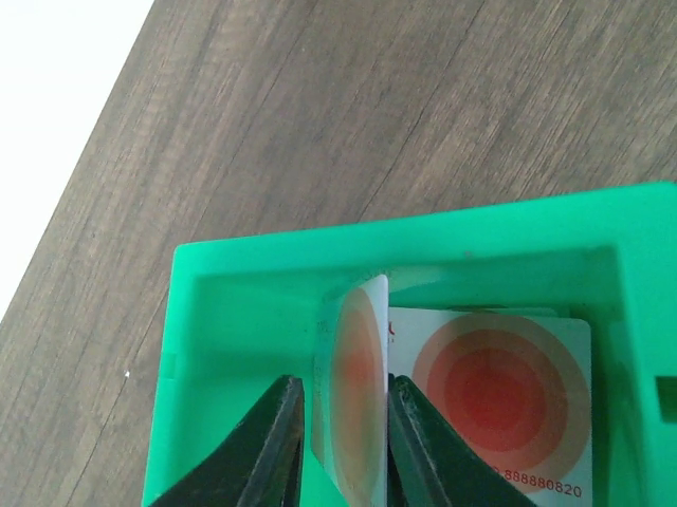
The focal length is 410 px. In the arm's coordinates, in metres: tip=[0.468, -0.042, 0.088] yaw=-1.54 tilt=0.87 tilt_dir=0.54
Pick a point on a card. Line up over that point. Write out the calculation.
Card: pixel (506, 377)
Going straight down, the gripper lands at: (350, 401)
Error right in the picture: about 0.026 m
Error up in the picture: about 0.005 m
Picture right, in the arm's axes = (cos(yaw), sin(yaw)) = (cos(-1.54), sin(-1.54)) = (0.031, -1.000)
Picture up, in the arm's axes = (-sin(yaw), cos(yaw)) = (1.000, 0.031)
Move = error right * picture right + error up * picture up = 0.026 * (0.031, -1.000) + 0.005 * (1.000, 0.031) = (0.006, -0.026) m
Target = tip + move = (0.468, -0.042) + (0.006, -0.026) = (0.474, -0.068) m
Length of the move = sqrt(0.006^2 + (-0.026)^2) = 0.027 m
Lined up before moving (within 0.02 m)? 0.027 >= 0.02, so no
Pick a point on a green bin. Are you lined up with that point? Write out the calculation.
Green bin: pixel (593, 254)
Going straight down, the gripper lands at: (350, 401)
Error right in the picture: about 0.054 m
Error up in the picture: about 0.027 m
Picture right, in the arm's axes = (cos(yaw), sin(yaw)) = (cos(-1.54), sin(-1.54)) = (0.031, -1.000)
Picture up, in the arm's axes = (-sin(yaw), cos(yaw)) = (1.000, 0.031)
Move = error right * picture right + error up * picture up = 0.054 * (0.031, -1.000) + 0.027 * (1.000, 0.031) = (0.029, -0.053) m
Target = tip + move = (0.468, -0.042) + (0.029, -0.053) = (0.497, -0.095) m
Length of the move = sqrt(0.029^2 + (-0.053)^2) = 0.060 m
Lined up (within 0.02 m)? 0.060 >= 0.02, so no
